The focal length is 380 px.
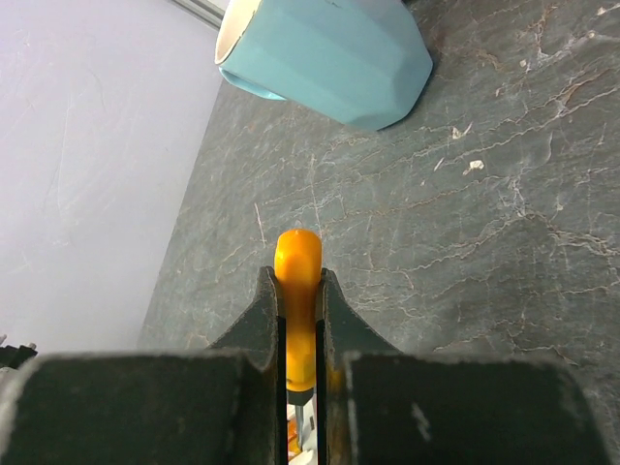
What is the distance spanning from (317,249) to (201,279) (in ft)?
1.239

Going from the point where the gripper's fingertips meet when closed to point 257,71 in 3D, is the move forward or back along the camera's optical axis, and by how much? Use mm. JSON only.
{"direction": "forward", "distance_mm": 42}

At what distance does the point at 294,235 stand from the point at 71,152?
0.696 m

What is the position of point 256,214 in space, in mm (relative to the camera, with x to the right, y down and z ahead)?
(-53, -19, 387)

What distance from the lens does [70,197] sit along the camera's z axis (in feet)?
2.186

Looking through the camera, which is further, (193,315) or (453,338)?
(193,315)

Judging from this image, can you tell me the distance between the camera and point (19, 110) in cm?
62.3

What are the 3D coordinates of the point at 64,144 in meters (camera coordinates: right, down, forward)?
(-0.428, -0.155, 0.657)

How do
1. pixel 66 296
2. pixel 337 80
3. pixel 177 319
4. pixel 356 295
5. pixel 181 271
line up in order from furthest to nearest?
pixel 66 296
pixel 181 271
pixel 177 319
pixel 356 295
pixel 337 80

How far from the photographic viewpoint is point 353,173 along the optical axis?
0.264 meters

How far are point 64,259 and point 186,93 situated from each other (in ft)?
1.272

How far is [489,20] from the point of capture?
200 millimetres

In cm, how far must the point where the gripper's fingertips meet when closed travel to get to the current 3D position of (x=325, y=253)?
11.5

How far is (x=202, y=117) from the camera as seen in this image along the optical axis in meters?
0.773

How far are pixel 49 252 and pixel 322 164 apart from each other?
58.7 cm

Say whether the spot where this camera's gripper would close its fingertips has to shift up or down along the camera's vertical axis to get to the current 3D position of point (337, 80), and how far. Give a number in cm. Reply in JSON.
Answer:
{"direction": "up", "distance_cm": 9.8}

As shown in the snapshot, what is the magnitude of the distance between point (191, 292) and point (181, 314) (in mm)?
35

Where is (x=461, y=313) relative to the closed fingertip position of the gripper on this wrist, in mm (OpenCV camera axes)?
(69, 17, 15)

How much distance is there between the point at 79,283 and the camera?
68.1 cm

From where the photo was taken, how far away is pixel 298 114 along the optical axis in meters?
0.371

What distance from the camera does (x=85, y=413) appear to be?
3.1cm

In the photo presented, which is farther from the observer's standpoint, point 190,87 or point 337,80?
point 190,87

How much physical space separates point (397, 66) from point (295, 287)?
141 mm

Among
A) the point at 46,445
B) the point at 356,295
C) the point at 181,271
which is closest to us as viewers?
the point at 46,445

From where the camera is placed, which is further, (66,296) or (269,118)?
(66,296)

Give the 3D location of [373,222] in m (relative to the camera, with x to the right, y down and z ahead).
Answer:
(0.040, -0.007, 0.231)

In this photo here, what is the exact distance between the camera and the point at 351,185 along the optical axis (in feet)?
0.862
